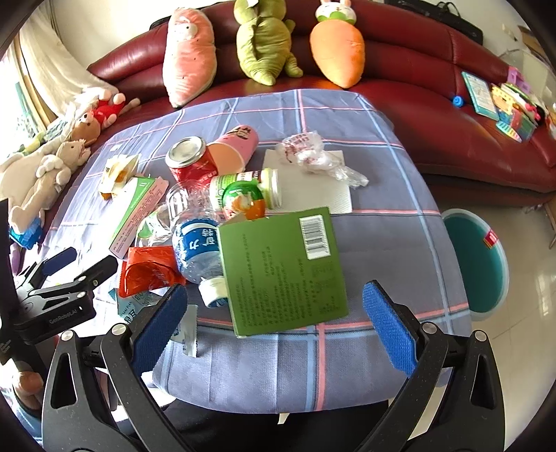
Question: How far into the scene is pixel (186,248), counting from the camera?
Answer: about 20.2 cm

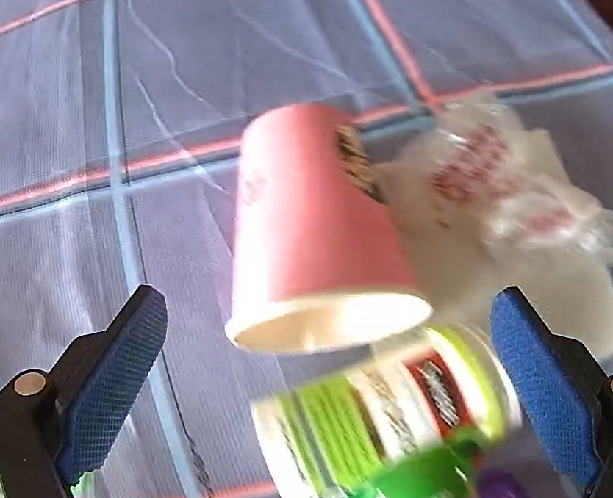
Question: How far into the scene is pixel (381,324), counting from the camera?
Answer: about 16.8 cm

